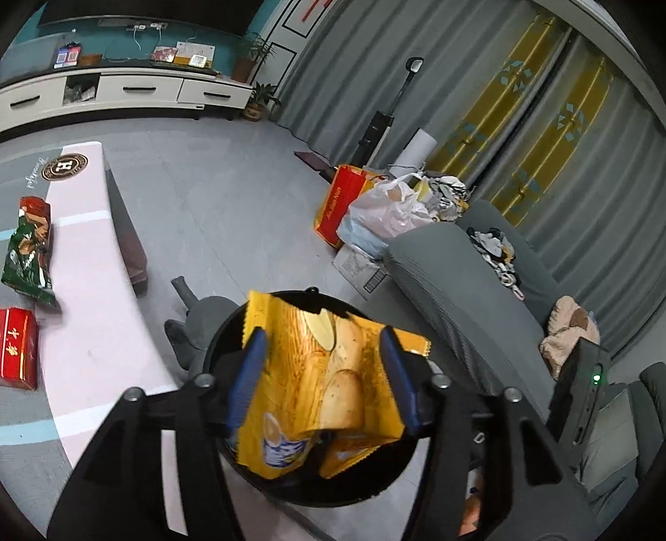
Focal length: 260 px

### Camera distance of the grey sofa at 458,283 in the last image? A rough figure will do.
Around 24 in

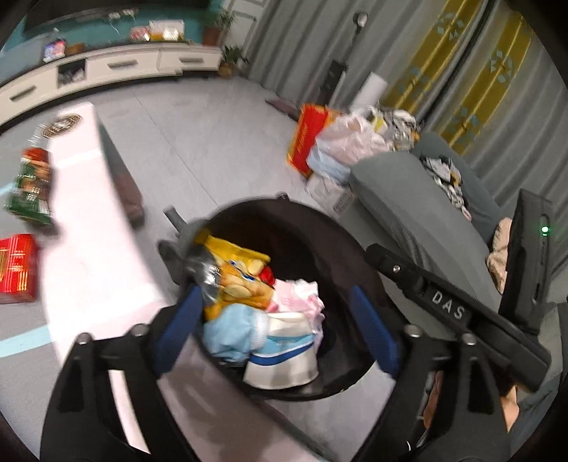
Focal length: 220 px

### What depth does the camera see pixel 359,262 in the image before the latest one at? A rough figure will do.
Around 39 in

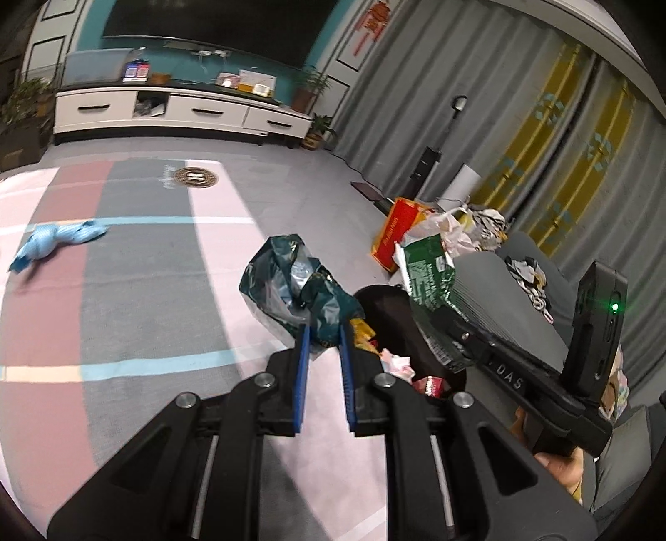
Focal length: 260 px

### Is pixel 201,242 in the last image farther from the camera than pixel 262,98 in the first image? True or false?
False

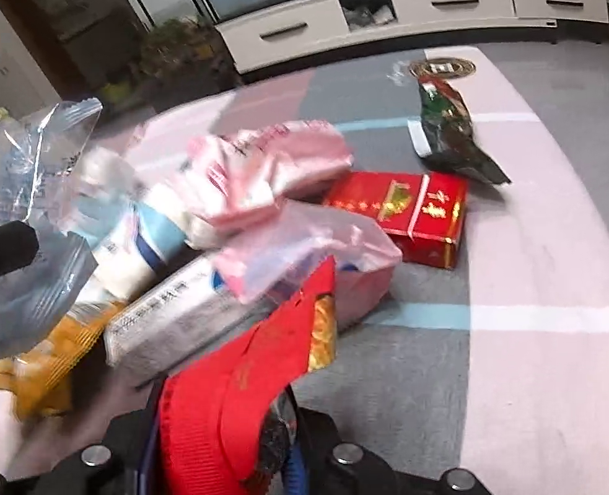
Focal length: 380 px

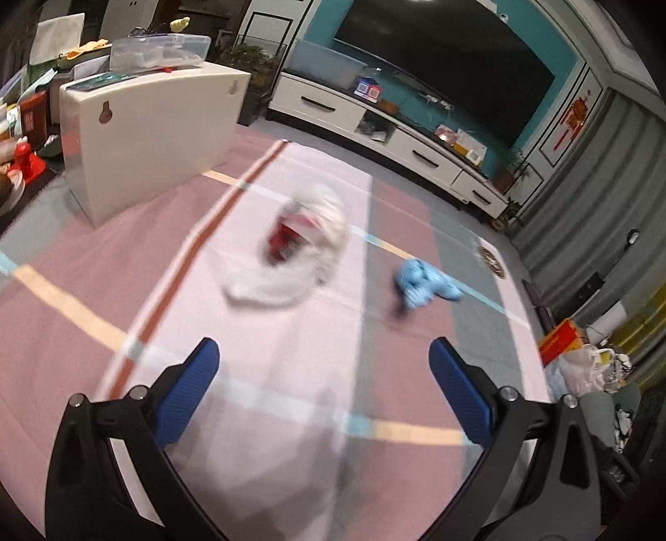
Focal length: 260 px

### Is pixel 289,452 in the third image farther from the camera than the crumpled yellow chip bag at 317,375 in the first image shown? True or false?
True

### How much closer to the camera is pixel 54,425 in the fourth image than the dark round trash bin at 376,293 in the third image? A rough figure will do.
8 in

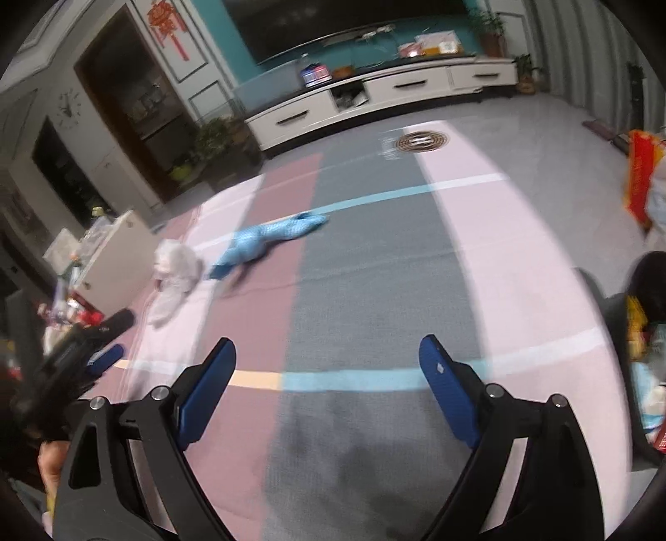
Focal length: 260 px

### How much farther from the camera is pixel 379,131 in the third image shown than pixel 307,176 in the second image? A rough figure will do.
42 in

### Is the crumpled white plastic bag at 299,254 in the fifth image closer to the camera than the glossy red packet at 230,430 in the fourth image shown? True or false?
False

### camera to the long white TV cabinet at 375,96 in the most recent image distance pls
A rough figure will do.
Around 55 in

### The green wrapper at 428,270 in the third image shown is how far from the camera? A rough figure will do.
Around 9 in

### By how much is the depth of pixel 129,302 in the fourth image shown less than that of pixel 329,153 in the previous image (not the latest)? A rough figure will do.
50 in

